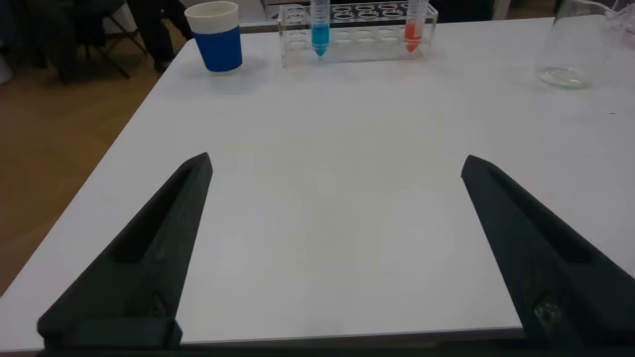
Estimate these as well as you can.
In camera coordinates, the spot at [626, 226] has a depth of 26.5 cm.
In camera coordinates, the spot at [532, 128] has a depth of 36.9 cm.
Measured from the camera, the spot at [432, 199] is 29.6 cm away.
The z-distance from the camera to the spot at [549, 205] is 28.6 cm.
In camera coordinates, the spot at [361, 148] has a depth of 35.5 cm.
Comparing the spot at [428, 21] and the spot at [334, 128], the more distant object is the spot at [428, 21].
